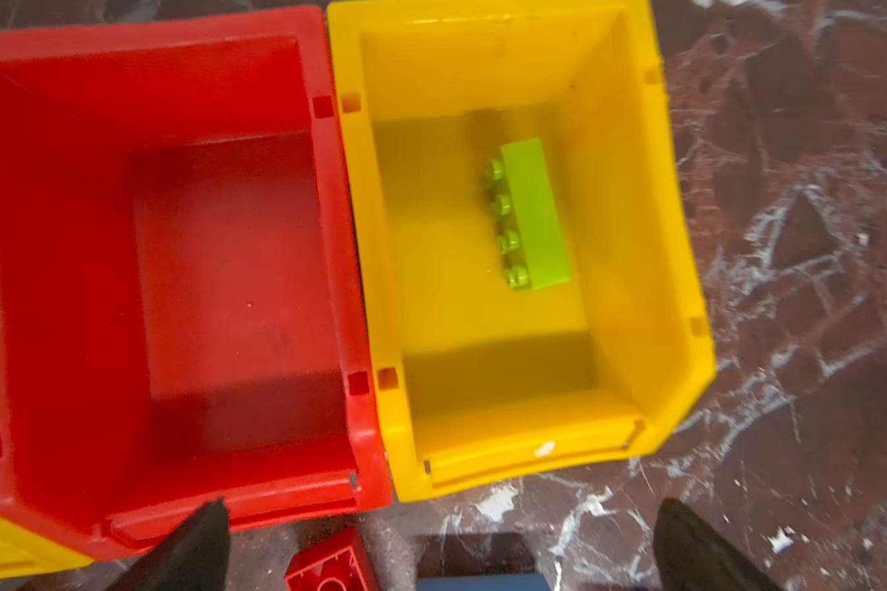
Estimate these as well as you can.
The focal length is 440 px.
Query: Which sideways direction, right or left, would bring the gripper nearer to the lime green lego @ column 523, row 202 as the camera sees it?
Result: right
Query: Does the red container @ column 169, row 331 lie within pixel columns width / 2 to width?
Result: no
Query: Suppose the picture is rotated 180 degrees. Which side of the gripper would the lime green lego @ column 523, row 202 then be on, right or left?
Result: left
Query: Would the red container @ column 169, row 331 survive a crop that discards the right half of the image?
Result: yes
